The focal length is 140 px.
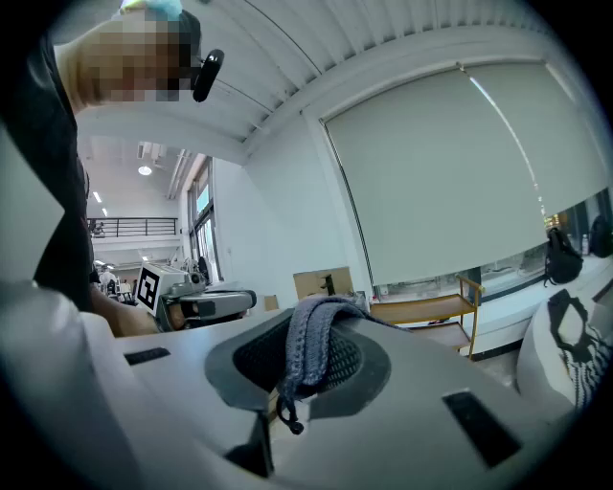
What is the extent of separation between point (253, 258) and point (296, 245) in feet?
2.660

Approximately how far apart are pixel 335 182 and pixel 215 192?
275.3 centimetres

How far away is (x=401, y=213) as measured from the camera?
42.68 inches

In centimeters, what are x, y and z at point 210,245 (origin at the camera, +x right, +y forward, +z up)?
(-241.9, 331.5, -10.9)

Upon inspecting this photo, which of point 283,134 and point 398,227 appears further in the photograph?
point 283,134

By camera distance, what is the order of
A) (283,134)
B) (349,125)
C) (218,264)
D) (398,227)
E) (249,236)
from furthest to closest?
1. (218,264)
2. (249,236)
3. (283,134)
4. (349,125)
5. (398,227)

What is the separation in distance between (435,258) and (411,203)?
1.623ft

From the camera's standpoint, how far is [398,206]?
109.5cm

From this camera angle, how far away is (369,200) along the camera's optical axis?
1.252 meters

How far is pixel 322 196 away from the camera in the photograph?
1.301 m

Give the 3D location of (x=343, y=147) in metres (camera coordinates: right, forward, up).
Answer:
(0.413, 1.374, 1.006)

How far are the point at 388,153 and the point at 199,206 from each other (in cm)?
503.6

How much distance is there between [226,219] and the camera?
2.418 metres

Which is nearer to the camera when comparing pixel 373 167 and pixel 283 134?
pixel 373 167

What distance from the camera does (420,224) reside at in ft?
3.264

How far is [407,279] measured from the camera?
105.7cm

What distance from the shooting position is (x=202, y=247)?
3838 millimetres
